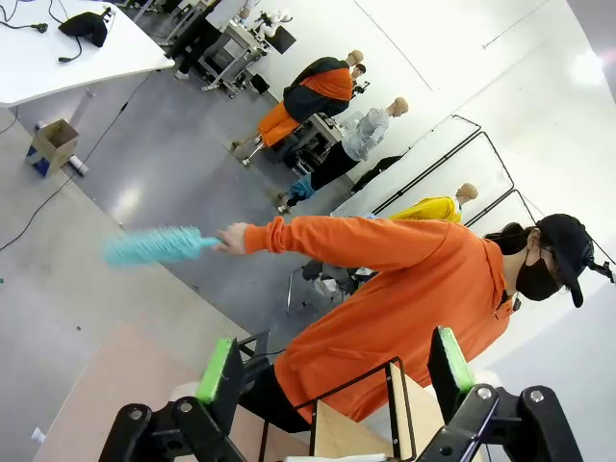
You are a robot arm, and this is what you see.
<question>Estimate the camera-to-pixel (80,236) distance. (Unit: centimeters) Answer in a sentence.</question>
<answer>The distance between the lens and pixel (80,236) is 153 cm.</answer>
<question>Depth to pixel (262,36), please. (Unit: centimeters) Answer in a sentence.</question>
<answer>Pixel (262,36) sits 408 cm from the camera.</answer>
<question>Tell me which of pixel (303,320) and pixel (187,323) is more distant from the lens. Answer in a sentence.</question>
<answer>When pixel (303,320) and pixel (187,323) are compared by camera distance, the farther is pixel (303,320).</answer>
